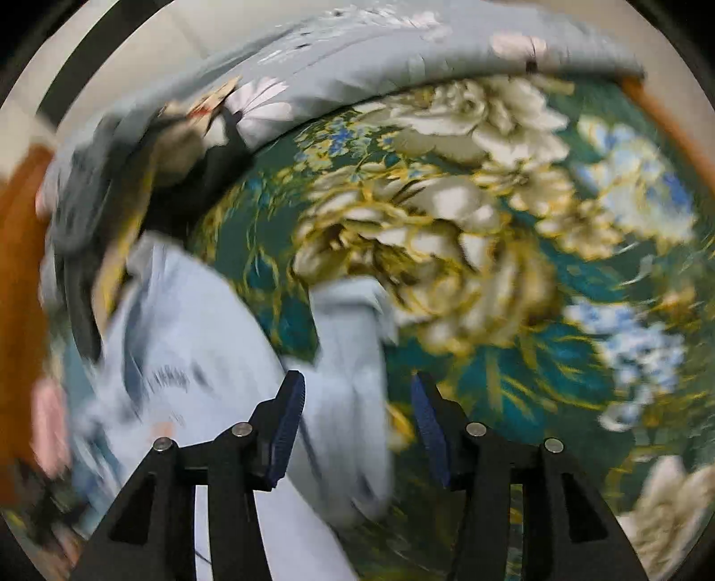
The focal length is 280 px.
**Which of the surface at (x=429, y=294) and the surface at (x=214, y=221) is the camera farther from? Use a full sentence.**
In this photo, of the surface at (x=429, y=294) and the surface at (x=214, y=221), the more distant one is the surface at (x=214, y=221).

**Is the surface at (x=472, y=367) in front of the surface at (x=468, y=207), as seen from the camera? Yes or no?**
Yes.

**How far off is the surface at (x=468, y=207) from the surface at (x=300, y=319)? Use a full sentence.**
Between the surface at (x=300, y=319) and the surface at (x=468, y=207), the distance is 17.9 cm.

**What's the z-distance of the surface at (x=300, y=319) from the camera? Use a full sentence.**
The camera is separated from the surface at (x=300, y=319) by 23.1 cm.

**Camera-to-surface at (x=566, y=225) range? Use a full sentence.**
The surface at (x=566, y=225) appears at a camera distance of 18.8 cm.

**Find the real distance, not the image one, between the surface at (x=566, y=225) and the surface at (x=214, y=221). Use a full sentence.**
From the surface at (x=566, y=225) to the surface at (x=214, y=221) it is 39.9 cm.

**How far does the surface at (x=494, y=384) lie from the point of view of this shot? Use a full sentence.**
The surface at (x=494, y=384) lies at roughly 17.3 cm from the camera.

